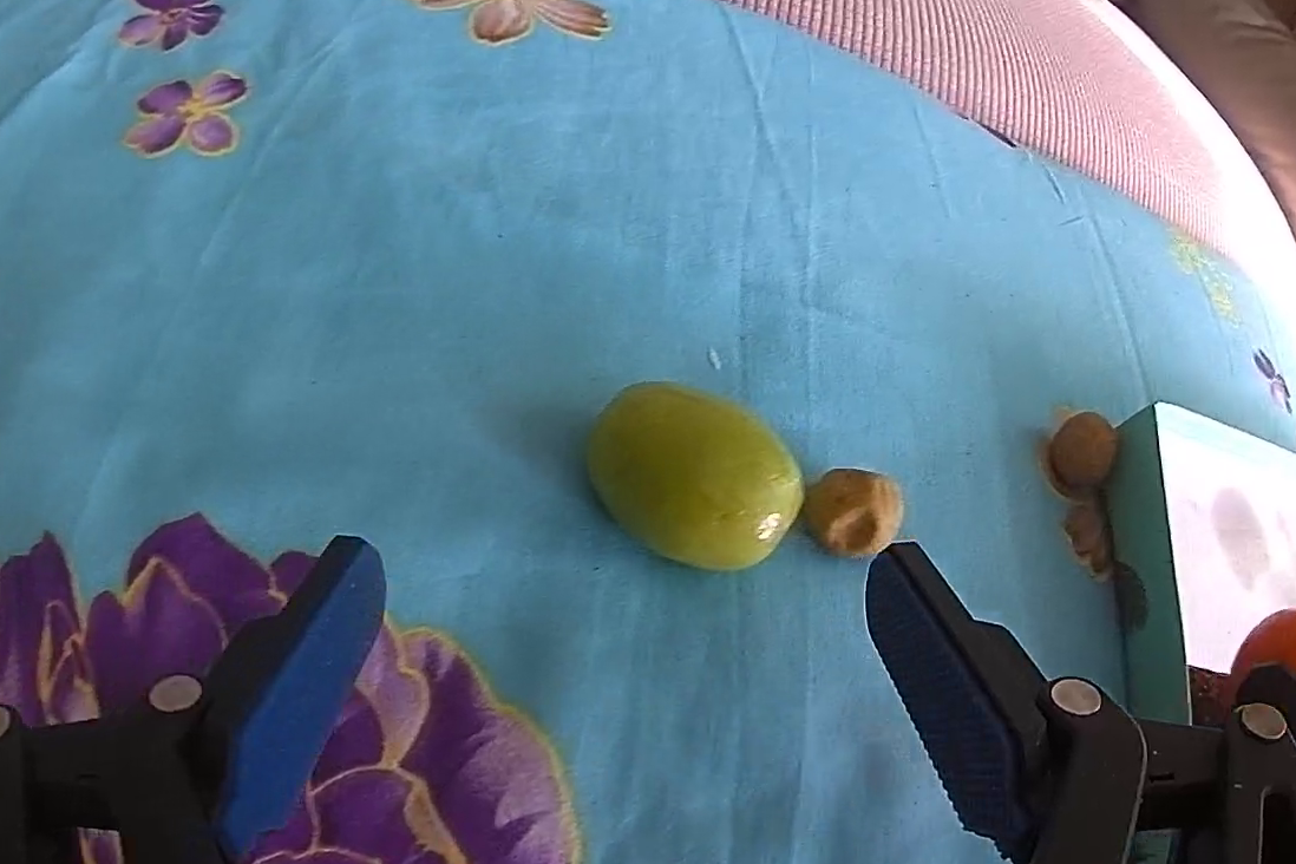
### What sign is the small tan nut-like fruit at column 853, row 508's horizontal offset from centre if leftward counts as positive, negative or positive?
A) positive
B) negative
B)

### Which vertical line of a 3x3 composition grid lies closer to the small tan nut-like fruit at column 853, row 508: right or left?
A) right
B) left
A)

